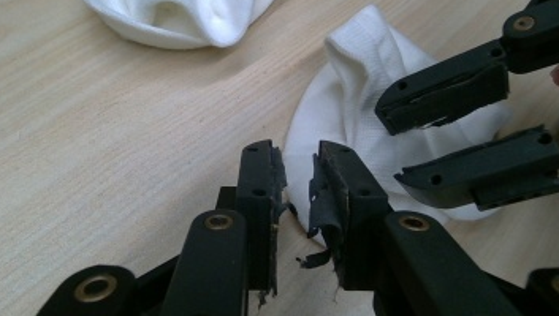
[request] Need depth of the spot at pixel (62, 84) from the camera. I need it in cm. Format: JSON
[reply] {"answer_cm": 13.4}
[request] How far back from the lens is the spot at pixel (453, 76), in cm? Format: JSON
[reply] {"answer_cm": 11.1}
[request] What depth does the camera see the spot at pixel (79, 75) at, in cm? Format: JSON
[reply] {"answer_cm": 13.8}
